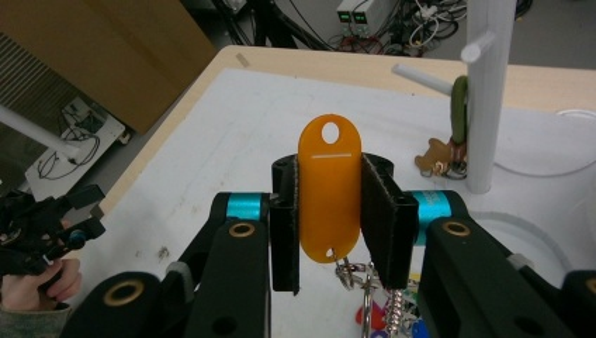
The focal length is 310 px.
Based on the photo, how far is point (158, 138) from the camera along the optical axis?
0.620 meters

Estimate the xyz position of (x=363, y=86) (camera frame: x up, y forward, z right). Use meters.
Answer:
(0.118, 0.442, 0.095)

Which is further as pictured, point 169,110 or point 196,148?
point 169,110

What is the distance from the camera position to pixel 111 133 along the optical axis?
1856mm

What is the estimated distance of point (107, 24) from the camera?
154.1 centimetres

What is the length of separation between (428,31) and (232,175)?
1.253m

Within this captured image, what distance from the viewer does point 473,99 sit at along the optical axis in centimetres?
18.7

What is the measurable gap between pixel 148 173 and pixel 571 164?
57.9 centimetres

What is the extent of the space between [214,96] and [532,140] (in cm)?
49.3

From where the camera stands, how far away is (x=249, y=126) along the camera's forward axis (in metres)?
0.492

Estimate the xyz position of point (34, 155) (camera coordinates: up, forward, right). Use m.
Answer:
(0.091, 2.142, -1.861)

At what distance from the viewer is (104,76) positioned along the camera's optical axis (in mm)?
1610

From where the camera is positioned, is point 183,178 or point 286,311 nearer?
point 286,311

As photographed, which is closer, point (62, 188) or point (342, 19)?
point (342, 19)

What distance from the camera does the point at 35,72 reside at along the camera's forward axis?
6.383ft

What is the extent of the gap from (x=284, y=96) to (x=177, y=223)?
25.4 cm

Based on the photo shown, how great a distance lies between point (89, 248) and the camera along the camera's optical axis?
1.663ft
